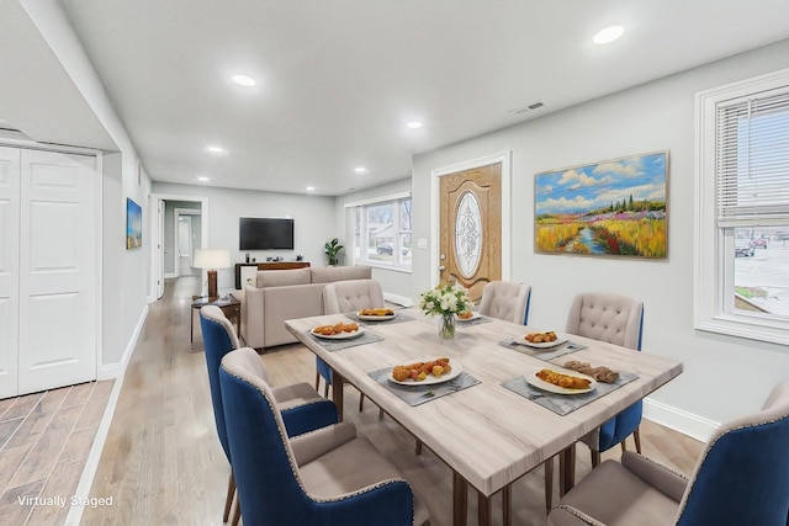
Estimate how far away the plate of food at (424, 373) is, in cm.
127.5
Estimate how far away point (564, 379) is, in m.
1.192
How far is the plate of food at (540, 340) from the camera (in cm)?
168.8
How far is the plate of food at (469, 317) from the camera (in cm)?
220.5
